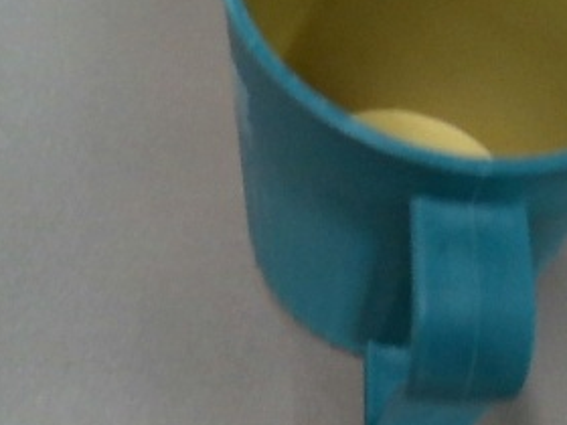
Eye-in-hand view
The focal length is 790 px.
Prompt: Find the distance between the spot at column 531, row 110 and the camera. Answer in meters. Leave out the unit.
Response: 0.185

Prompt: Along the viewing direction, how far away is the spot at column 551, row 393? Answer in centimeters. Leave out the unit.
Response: 18.2

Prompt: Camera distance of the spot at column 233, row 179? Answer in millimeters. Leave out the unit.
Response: 210

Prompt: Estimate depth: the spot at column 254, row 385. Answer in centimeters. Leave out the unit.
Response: 18.3

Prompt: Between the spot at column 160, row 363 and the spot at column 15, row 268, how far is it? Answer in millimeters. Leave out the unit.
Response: 44

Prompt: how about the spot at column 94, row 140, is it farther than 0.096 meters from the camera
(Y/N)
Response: Y

